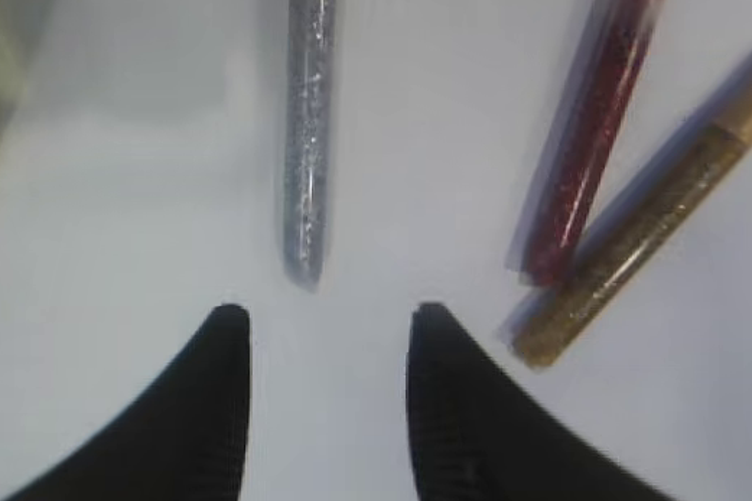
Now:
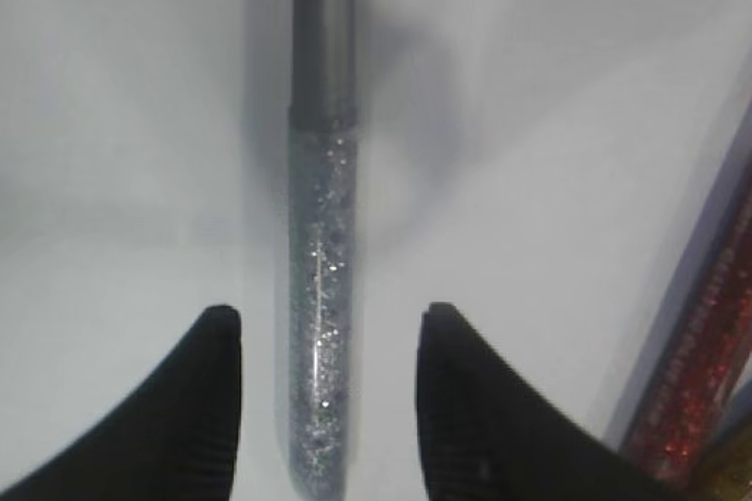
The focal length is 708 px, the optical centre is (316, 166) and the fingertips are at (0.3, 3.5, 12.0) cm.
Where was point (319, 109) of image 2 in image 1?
out of view
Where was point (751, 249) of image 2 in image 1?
[604, 77]
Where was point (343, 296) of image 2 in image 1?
[324, 103]
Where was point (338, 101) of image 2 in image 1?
out of view
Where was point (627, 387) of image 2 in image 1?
[534, 178]
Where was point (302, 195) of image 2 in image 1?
[297, 24]
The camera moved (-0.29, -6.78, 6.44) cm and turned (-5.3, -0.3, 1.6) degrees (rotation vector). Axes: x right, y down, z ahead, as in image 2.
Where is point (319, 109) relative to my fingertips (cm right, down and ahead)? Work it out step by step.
Same point in image 1: out of view, so can't triangulate
Depth by eye ≈ 13.8 cm
Right of the camera = (x - centre x) * depth / focal length = (319 - 316) * 13.8 / 708 = 0.1 cm
Down from the camera = (y - centre y) * depth / focal length = (109 - 166) * 13.8 / 708 = -1.1 cm
From the fingertips = (right, down, depth) - fingertips = (0.1, -1.1, 13.8) - (0.3, 3.5, 12.0) = (-0.2, -4.6, 1.8) cm
Is that point where the fingertips would close? no
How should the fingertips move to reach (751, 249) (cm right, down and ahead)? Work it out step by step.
Same point in image 1: (604, 77)
Lens distortion: small
Without the rotation = (604, 77) rotated by (5.3, 0.3, -1.6) degrees = (610, 1)
Shift in y = 1 - 249 = -248 px
Pixels from centre = 1 - 166 = -165 px
Depth = (focal length * move down - pixels from centre * move ahead) / shift = (708 * (-6.78) - (-165) * 6.44) / (-248) = (-4800.24 - (-1062.6)) / (-248) = -3737.64 / (-248) = 15.1 cm
Right of the camera = (x - centre x) * depth / focal length = (751 - 316) * 15.1 / 708 = 9.3 cm
Down from the camera = (y - centre y) * depth / focal length = (249 - 166) * 15.1 / 708 = 1.8 cm
From the fingertips = (right, down, depth) - fingertips = (9.3, 1.8, 15.1) - (0.3, 3.5, 12.0) = (9.0, -1.7, 3.1) cm
Is that point where the fingertips would close? no
